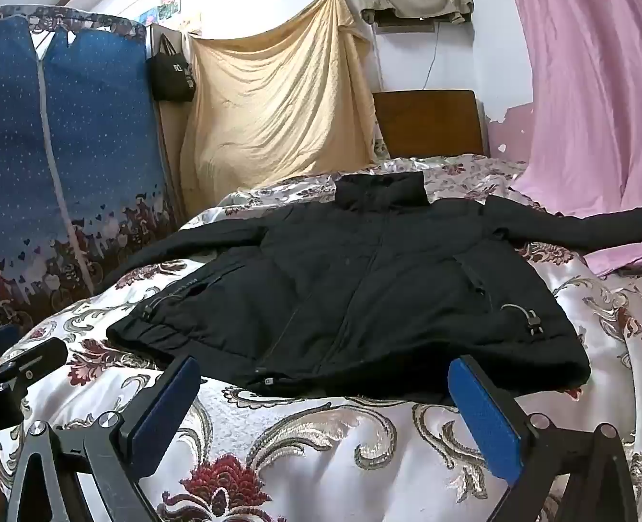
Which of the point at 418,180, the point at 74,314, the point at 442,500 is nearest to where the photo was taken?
the point at 442,500

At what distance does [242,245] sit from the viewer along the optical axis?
594 mm

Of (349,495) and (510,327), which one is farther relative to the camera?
(510,327)

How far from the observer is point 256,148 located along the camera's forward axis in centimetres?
146.3

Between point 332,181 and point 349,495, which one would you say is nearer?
point 349,495

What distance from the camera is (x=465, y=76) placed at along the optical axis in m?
1.542

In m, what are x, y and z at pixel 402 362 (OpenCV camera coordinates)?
(0.054, 0.066, 0.182)

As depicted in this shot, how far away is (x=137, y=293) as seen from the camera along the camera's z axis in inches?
16.82

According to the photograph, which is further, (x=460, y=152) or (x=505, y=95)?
(x=460, y=152)

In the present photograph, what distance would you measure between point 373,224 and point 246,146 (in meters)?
1.136

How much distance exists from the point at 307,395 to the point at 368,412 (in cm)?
7.1

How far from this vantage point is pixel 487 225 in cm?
47.8

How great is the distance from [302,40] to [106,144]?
1370 mm

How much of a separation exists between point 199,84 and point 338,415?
1.953 metres

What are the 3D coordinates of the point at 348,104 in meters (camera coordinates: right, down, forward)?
(0.168, -0.966, 1.635)

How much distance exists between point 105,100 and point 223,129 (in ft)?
2.405

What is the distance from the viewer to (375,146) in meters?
1.748

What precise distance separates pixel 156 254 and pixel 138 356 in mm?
373

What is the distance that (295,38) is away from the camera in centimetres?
155.5

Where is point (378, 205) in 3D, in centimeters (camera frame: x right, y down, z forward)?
(13.5, -13.1, 68.5)

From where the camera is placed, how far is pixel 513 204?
0.523 meters

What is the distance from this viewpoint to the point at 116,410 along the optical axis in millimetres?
155

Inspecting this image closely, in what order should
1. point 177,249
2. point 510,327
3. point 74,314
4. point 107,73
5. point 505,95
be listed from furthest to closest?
point 505,95, point 107,73, point 177,249, point 74,314, point 510,327
